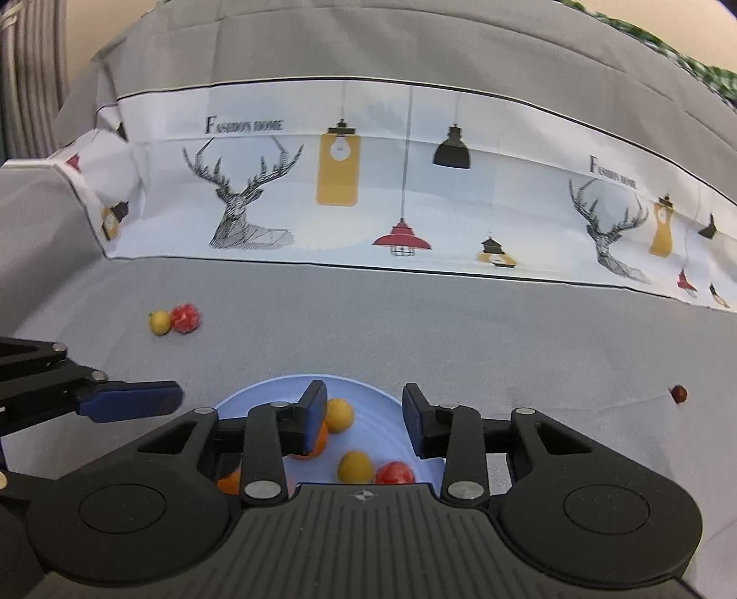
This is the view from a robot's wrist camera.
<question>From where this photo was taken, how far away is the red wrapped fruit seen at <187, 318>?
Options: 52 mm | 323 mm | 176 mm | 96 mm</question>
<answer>323 mm</answer>
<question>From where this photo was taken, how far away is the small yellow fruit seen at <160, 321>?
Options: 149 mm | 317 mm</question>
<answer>317 mm</answer>
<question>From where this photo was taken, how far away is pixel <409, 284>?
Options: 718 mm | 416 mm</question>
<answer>416 mm</answer>
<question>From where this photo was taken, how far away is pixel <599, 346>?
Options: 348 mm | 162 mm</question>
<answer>348 mm</answer>
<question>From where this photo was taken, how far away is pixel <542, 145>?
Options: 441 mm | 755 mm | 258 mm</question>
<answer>441 mm</answer>
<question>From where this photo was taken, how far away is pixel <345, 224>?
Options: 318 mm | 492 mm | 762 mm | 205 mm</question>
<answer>492 mm</answer>
